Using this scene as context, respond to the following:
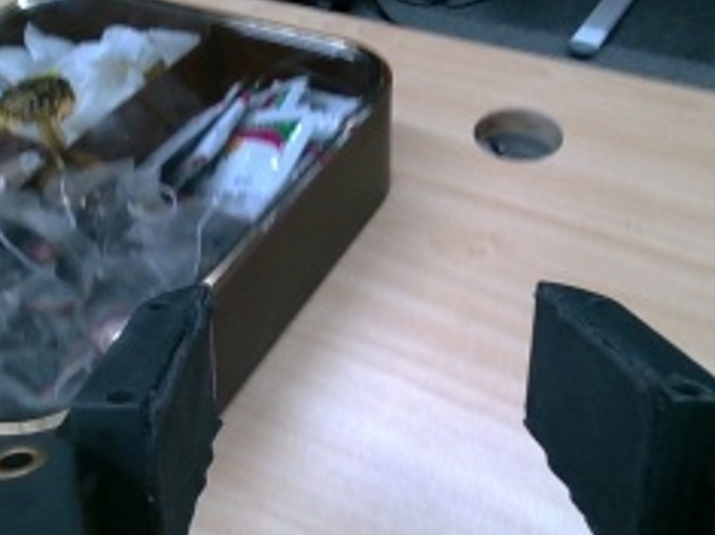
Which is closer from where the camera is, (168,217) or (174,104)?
(168,217)

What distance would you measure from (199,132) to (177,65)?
70mm

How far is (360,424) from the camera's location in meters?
0.266

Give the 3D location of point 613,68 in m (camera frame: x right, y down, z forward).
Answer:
(0.599, -0.469, 1.604)

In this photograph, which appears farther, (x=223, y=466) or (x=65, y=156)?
(x=65, y=156)

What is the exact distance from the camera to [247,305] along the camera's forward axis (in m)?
0.258

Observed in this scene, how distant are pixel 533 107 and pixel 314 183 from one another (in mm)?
188

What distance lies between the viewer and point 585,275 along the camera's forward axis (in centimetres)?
31.5

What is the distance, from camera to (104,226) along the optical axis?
27.2cm

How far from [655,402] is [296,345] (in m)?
0.230

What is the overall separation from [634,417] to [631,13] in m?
1.947

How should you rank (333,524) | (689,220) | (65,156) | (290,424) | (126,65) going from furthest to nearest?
(126,65) → (689,220) → (65,156) → (290,424) → (333,524)

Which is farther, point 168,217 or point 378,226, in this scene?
point 378,226

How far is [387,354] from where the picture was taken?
0.288 meters

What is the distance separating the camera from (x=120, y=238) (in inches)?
10.47

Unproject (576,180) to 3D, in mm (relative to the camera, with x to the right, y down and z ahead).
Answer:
(116, -46, 360)

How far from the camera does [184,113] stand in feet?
1.238

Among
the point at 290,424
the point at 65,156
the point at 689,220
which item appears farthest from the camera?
the point at 689,220

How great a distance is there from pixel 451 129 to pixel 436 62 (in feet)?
0.242

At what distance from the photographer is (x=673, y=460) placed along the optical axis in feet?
0.234

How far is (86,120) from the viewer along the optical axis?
33.6 centimetres

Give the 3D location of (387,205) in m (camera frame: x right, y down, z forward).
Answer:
(0.015, -0.033, 0.352)

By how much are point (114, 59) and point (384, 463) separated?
26.7 centimetres
